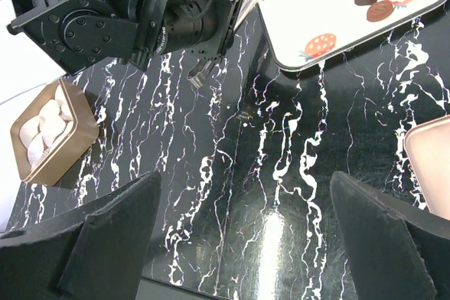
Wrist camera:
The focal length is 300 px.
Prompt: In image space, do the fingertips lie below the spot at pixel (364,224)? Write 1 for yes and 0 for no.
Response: 0

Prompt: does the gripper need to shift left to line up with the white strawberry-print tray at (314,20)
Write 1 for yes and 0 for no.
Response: 0

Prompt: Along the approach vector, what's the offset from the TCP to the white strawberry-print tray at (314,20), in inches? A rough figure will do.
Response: 15 in

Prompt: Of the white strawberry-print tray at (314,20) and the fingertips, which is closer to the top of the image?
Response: the white strawberry-print tray at (314,20)

